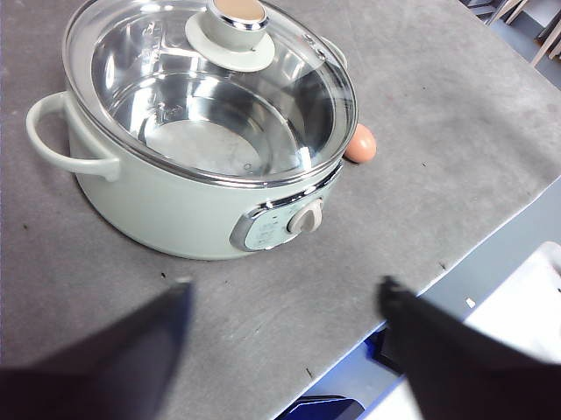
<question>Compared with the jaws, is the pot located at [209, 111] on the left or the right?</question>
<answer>left</answer>
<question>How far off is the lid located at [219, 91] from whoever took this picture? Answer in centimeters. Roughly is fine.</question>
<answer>44</answer>
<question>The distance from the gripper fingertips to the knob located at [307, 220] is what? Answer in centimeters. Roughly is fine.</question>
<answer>21</answer>
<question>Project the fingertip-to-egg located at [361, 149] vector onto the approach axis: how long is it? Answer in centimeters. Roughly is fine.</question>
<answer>39</answer>
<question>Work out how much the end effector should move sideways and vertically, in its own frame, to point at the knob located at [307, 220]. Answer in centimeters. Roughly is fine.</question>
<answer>right by 2, then down by 6</answer>
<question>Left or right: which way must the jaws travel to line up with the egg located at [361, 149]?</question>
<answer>right</answer>
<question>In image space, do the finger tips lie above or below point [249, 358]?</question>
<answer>above</answer>
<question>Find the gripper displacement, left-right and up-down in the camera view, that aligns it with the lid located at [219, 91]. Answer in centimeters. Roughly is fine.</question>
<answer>left by 7, then up by 4</answer>
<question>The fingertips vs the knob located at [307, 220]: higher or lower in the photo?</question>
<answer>lower</answer>
